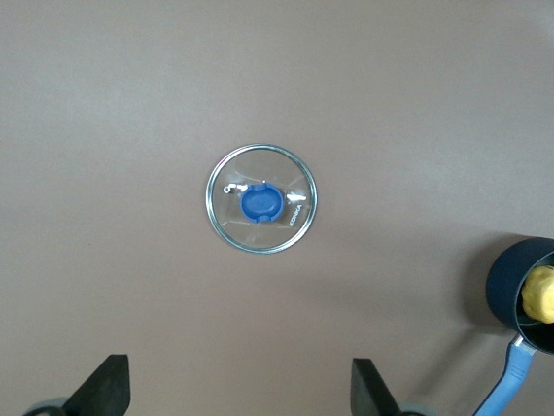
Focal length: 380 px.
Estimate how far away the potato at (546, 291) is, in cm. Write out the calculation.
True size ≈ 8.6 cm
Opposite edges: (546, 265), (546, 323)
Size in pixels = 323 - 265 = 58 px
Depth = focal length · true size / size in pixels = 380 · 8.6 / 58 = 56.3 cm
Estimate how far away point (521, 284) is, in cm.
53.5
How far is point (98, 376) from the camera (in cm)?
12.8
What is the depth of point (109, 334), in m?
0.63
